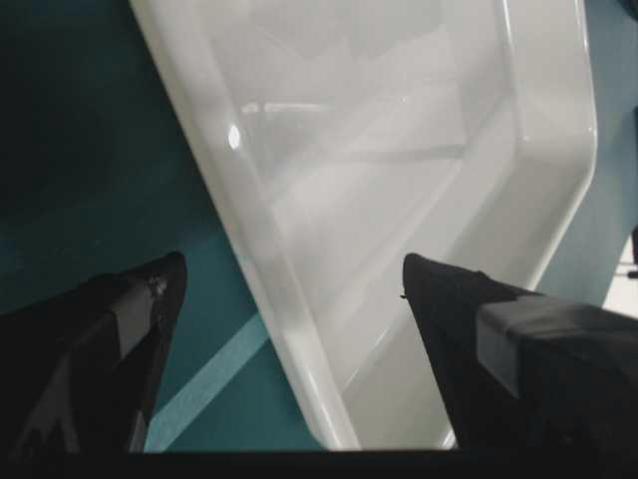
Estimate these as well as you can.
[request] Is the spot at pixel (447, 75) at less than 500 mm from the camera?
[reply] Yes
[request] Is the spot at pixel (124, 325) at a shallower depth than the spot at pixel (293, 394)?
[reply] Yes
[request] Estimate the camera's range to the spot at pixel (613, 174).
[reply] About 551 mm
